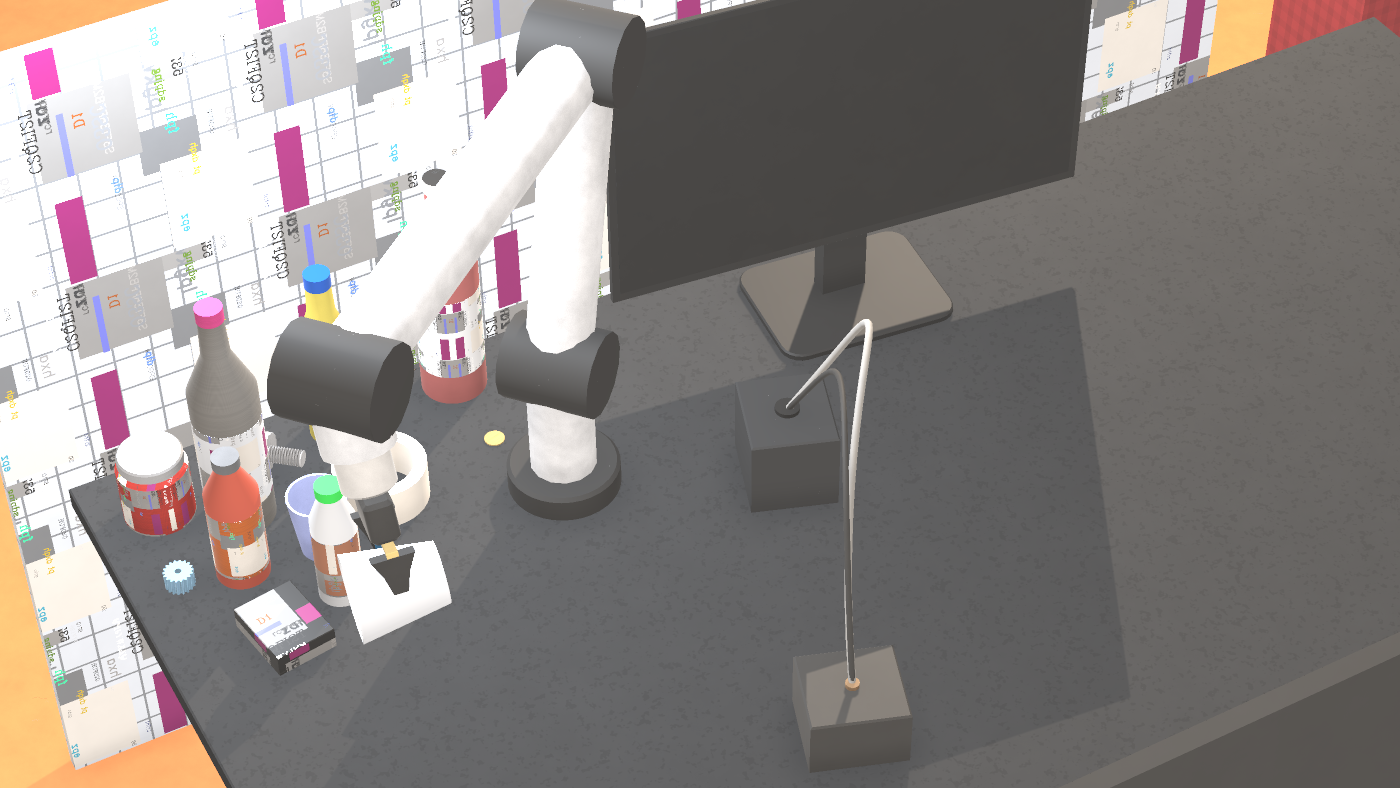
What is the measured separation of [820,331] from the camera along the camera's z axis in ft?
11.041

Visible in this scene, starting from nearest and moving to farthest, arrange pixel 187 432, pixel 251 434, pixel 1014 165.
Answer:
pixel 251 434
pixel 1014 165
pixel 187 432

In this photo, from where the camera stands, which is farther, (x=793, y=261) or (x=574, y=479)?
(x=793, y=261)

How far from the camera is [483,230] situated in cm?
275.6

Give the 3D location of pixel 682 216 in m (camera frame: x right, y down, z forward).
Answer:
(-0.020, -0.199, 3.230)

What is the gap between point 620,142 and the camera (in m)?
3.125

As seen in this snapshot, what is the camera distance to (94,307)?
3492mm

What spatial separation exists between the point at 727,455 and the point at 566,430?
222 mm

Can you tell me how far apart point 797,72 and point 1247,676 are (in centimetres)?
81.2

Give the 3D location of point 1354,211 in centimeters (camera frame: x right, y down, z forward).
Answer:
(80.3, -22.4, 353.3)

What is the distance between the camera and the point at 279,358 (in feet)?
8.628

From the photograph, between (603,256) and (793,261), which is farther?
(603,256)

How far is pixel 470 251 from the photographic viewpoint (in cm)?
274.4

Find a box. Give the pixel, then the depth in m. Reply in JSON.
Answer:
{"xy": [285, 627], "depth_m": 3.008}

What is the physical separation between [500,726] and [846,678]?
0.359 meters

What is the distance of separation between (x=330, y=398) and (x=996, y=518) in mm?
861

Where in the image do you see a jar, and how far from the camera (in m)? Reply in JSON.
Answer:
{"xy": [154, 483], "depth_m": 3.087}

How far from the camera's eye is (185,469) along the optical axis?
122.50 inches

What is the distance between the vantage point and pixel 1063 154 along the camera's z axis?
3.404 m
